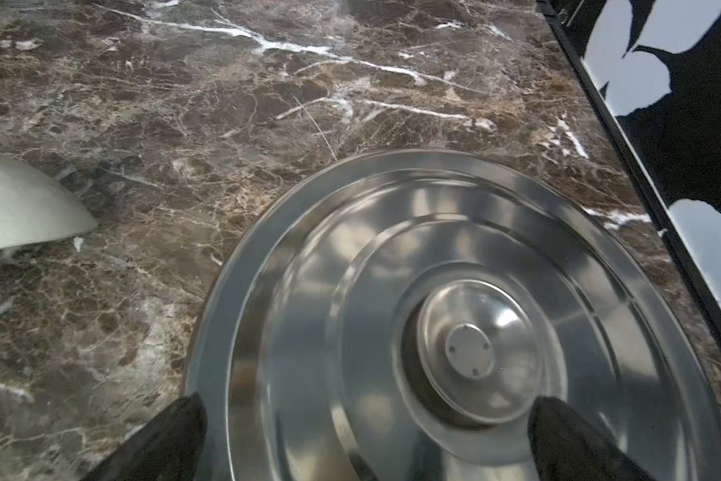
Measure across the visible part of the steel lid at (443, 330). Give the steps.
Actual size ≈ 26.3 cm
Edges: (196, 330), (680, 330)
Apparent size = 680 − 196 = 484 px
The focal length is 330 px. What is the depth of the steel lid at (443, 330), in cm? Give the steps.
Distance = focal length × actual size / apparent size = 330 × 26.3 / 484 = 17.9 cm
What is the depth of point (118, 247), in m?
0.181
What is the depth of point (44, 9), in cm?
26.8
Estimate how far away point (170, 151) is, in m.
0.216
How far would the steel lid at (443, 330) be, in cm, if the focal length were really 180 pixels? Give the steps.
Distance = focal length × actual size / apparent size = 180 × 26.3 / 484 = 9.8 cm
